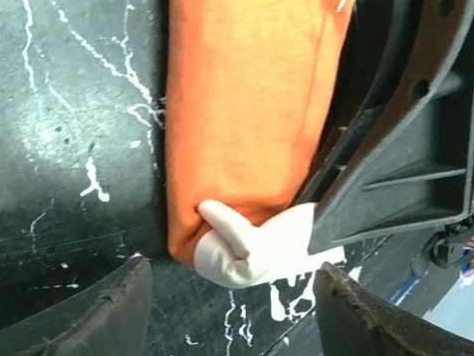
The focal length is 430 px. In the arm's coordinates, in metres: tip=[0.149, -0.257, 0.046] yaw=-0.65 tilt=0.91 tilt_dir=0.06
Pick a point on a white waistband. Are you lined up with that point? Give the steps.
White waistband: at (252, 248)
Where the gripper would land, going straight down: (198, 253)
Error right in the picture: about 0.013 m
Error up in the picture: about 0.003 m
Picture right, in the arm's axes = (cos(yaw), sin(yaw)) = (cos(-0.65), sin(-0.65)) = (0.796, -0.605)
Picture up, in the arm's axes = (-sin(yaw), cos(yaw)) = (0.605, 0.796)
Move = error right * picture right + error up * picture up = 0.013 * (0.796, -0.605) + 0.003 * (0.605, 0.796) = (0.012, -0.005) m
New position = tip + move = (0.149, -0.257) + (0.012, -0.005) = (0.161, -0.262) m
Distance to move = sqrt(0.012^2 + (-0.005)^2) = 0.013 m
Lined up (within 0.02 m)? 0.013 < 0.02, so yes
